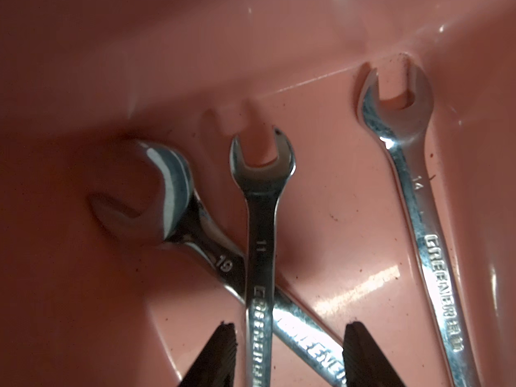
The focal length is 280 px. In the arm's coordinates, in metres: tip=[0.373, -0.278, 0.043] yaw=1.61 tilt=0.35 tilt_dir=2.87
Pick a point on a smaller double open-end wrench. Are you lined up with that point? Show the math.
Smaller double open-end wrench: pixel (261, 182)
Where the gripper would land: (284, 299)
Offset right in the image ≈ -0.009 m
Offset up in the image ≈ 0.046 m
Image right, in the arm's axes = (cos(yaw), sin(yaw)) = (cos(1.61), sin(1.61)) = (-0.039, 0.999)
Image up, in the arm's axes = (-sin(yaw), cos(yaw)) = (-0.999, -0.039)
Move = offset right * image right + offset up * image up = -0.009 * (-0.039, 0.999) + 0.046 * (-0.999, -0.039) = (-0.046, -0.011) m
New position = tip + move = (0.373, -0.278) + (-0.046, -0.011) = (0.327, -0.289) m
Length of the move = sqrt((-0.046)^2 + (-0.011)^2) = 0.047 m
Lined up (within 0.02 m)? 0.047 >= 0.02, so no
